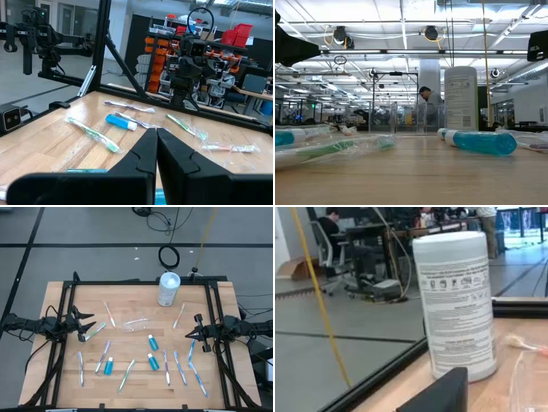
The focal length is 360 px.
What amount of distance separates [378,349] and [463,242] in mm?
2793

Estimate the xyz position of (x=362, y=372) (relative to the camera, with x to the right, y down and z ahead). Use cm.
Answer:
(-34.7, 47.1, 275.9)

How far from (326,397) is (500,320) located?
193.6 cm

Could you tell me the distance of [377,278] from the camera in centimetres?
528.9

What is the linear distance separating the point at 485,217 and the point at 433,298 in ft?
16.821

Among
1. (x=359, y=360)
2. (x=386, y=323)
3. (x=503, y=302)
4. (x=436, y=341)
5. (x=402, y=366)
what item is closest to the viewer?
(x=436, y=341)

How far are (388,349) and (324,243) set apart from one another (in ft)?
9.455

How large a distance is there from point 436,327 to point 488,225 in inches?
201.22

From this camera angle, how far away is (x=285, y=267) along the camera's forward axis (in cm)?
662.4

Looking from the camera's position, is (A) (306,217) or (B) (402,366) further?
(A) (306,217)

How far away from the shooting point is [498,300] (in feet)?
2.854

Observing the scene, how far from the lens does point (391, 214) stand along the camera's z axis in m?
5.114

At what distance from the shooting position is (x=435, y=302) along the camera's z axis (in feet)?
1.627

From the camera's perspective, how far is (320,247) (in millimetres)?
5608

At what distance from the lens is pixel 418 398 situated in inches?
3.27

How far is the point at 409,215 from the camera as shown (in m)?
5.228

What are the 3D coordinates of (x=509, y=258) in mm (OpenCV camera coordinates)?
(1454, -776, 5165)

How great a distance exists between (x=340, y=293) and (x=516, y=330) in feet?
16.938

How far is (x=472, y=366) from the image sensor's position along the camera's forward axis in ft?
1.671

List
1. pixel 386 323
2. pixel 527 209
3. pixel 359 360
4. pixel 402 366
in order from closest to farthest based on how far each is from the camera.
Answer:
pixel 402 366 → pixel 359 360 → pixel 386 323 → pixel 527 209

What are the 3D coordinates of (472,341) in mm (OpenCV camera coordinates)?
(88, 45, 501)

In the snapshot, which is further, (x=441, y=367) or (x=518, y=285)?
(x=518, y=285)
